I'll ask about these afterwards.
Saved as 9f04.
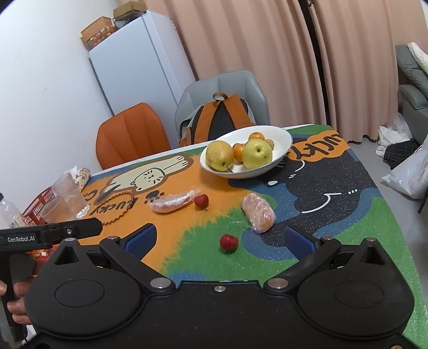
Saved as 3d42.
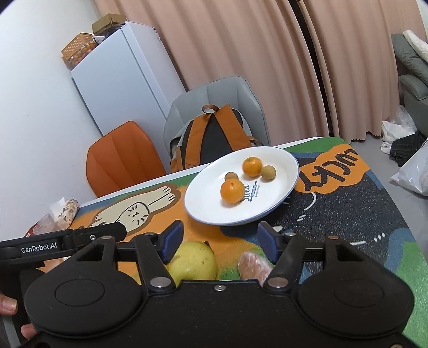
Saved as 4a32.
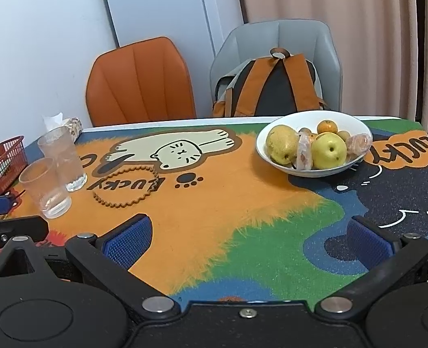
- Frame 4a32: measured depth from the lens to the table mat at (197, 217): 47 centimetres
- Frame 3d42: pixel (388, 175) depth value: 102 centimetres
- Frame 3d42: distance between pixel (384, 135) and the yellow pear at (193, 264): 184 centimetres
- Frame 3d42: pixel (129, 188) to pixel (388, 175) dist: 153 centimetres
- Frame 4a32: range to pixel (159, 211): 50 centimetres
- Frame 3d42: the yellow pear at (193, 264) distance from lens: 20 centimetres
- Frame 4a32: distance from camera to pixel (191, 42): 123 centimetres
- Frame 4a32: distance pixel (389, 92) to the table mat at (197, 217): 153 centimetres
